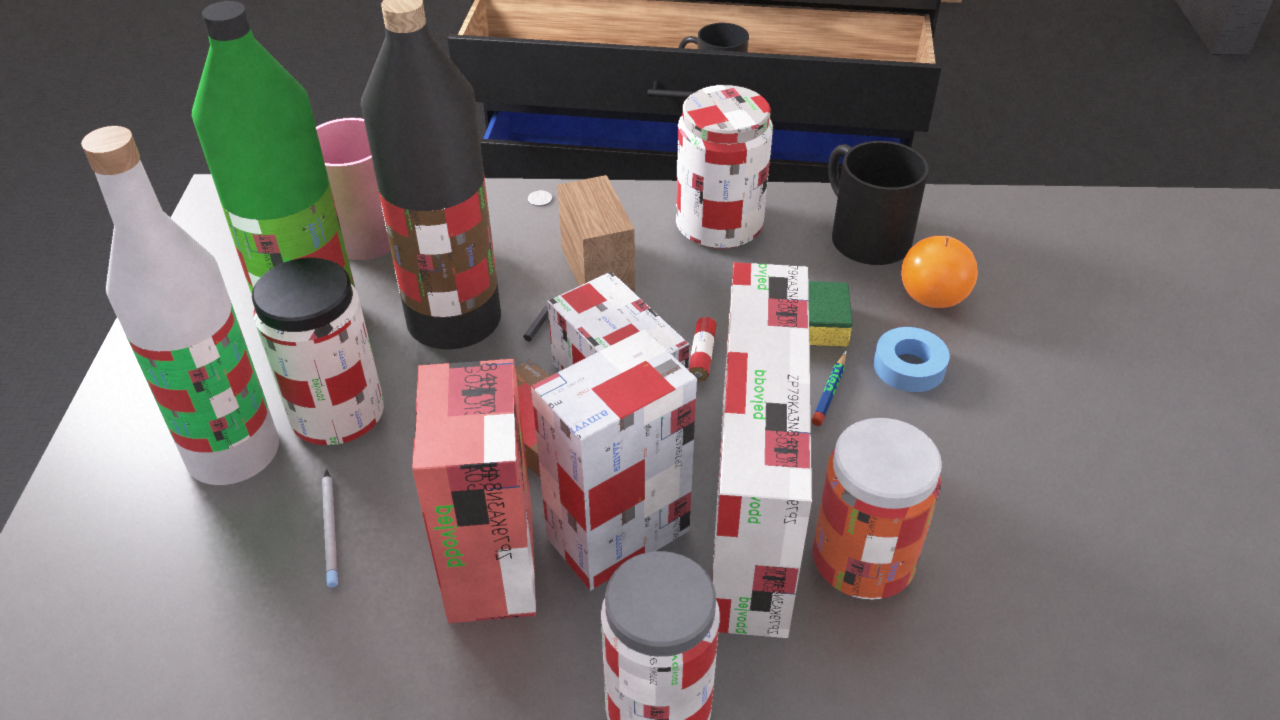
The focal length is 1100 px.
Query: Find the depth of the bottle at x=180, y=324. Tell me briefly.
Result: The bottle at x=180, y=324 sits about 0.764 m away.
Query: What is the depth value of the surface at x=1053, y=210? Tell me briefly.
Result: I'd estimate 1.137 m.
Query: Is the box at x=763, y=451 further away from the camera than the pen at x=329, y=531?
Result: No
